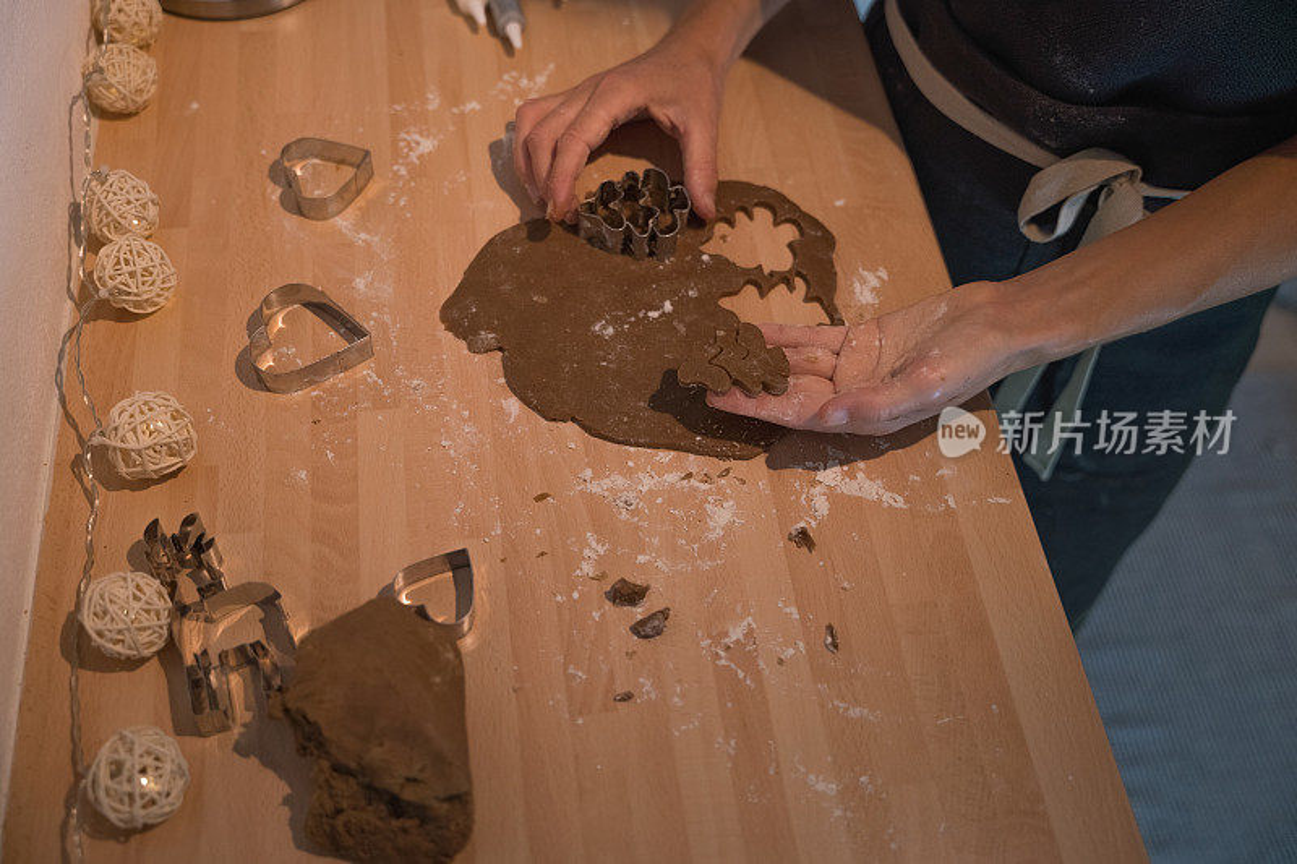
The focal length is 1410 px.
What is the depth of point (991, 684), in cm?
70.0
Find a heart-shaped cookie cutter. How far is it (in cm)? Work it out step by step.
Location: (321, 312)
Opposite edges: (248, 339), (368, 337)
Apparent span = sqrt((368 - 248)**2 + (339 - 337)**2) = 120 px
Actual span ~ 6.7 cm
Depth = focal length * actual span / apparent span = 1410 * 6.7 / 120 = 78.7 cm
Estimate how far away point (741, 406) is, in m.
0.751
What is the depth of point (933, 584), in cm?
72.6
